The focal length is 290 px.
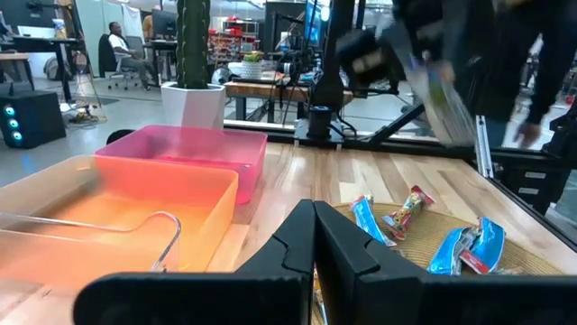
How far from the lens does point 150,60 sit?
171.41 inches

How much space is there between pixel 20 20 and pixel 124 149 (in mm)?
4328

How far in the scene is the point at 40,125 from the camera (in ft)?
9.811

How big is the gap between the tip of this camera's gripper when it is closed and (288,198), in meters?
0.385

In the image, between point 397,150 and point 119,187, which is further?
point 397,150

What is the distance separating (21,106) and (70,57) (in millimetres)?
1373

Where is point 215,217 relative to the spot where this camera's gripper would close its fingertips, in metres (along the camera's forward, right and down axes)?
(0.224, -0.096, 0.040)

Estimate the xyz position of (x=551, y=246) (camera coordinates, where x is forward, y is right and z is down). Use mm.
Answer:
(409, 368, 115)

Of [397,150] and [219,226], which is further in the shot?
[397,150]

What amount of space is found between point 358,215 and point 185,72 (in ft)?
1.543

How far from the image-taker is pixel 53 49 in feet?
11.975

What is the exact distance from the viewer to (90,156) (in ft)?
1.439

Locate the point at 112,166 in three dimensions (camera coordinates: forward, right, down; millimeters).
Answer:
(440, -271, 1)

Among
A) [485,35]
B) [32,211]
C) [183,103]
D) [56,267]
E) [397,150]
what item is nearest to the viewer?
[485,35]

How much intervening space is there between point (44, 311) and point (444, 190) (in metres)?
0.604

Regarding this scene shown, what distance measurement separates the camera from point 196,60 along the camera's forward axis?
62.1cm

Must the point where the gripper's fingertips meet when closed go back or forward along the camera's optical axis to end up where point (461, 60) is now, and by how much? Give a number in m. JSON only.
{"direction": "forward", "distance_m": 0.122}

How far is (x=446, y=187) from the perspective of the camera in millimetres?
575

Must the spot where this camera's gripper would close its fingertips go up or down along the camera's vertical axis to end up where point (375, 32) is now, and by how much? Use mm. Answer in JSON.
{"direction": "up", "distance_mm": 154}

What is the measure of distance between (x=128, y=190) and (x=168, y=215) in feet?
0.353

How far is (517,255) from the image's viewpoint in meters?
0.380

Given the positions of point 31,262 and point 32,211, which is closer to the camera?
point 31,262

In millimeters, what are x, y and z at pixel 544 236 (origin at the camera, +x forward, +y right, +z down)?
(433, 379, 107)

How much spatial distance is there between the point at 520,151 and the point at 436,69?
2.100 feet

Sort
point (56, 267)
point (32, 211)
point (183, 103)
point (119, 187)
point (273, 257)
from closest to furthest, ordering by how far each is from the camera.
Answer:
point (273, 257) < point (56, 267) < point (32, 211) < point (119, 187) < point (183, 103)

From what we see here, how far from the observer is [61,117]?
10.545 feet

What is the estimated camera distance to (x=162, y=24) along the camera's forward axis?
425.0 cm
